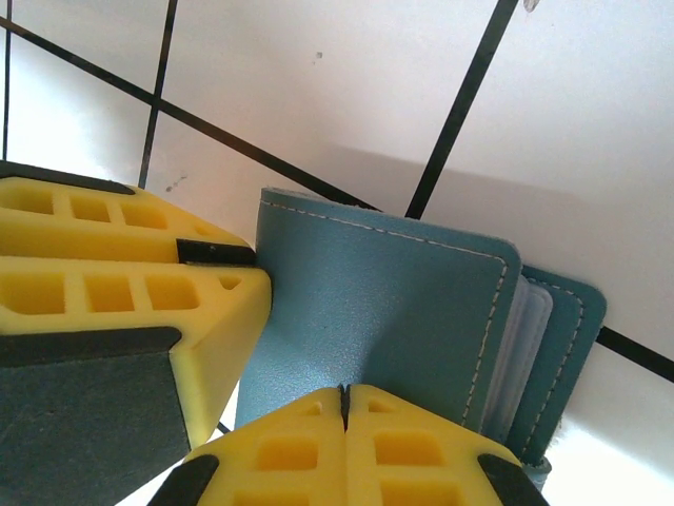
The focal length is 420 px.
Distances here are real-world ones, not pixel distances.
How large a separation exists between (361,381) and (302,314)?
0.070 feet

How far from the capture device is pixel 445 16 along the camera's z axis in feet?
0.302

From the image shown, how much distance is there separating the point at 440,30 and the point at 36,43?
0.566ft

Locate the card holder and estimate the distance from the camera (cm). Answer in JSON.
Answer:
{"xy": [369, 305], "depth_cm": 9.2}

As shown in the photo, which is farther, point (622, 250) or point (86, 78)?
point (86, 78)

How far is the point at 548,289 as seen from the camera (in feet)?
0.288

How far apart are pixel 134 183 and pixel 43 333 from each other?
106 mm

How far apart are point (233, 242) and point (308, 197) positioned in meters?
0.023

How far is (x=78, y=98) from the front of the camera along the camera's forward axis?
0.164 m

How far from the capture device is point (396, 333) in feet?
0.292

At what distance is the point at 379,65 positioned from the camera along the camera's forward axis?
0.101 m

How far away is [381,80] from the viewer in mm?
102

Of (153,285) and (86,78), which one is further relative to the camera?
(86,78)

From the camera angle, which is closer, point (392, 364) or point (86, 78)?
point (392, 364)

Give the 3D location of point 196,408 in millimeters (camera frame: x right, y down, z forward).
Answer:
(-28, 30, 82)

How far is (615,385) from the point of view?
8.8cm

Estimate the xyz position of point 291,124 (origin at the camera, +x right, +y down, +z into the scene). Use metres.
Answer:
(-0.013, -0.037, 0.117)

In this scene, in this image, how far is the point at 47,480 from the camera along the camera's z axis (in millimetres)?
71
